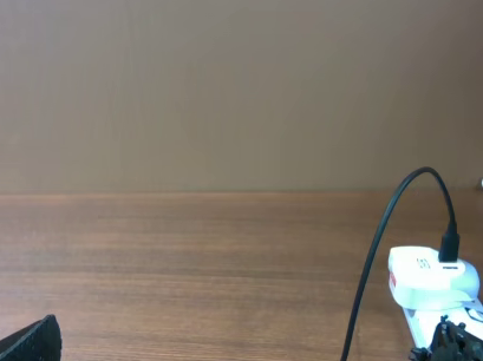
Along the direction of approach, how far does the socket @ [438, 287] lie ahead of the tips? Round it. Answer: Approx. 19 centimeters
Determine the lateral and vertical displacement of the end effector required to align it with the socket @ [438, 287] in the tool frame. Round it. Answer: Right by 16 centimeters, down by 13 centimeters
